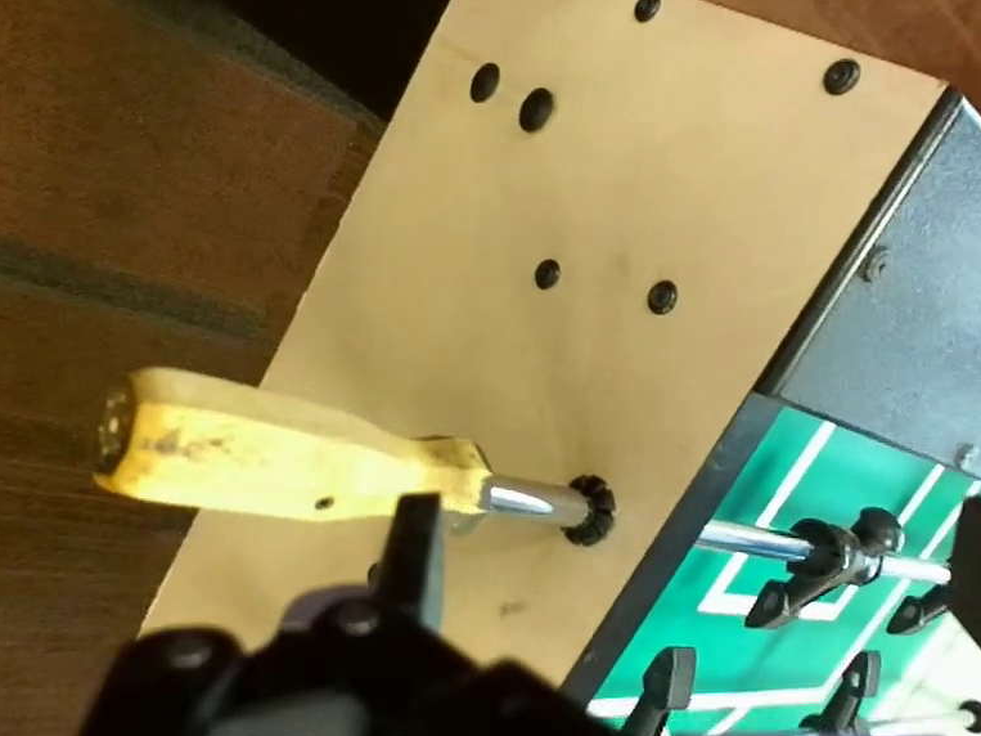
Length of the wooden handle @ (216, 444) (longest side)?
~4.9 inches.
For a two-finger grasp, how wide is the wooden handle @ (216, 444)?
~1.4 inches.
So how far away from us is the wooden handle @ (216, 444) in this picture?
~10.0 inches.
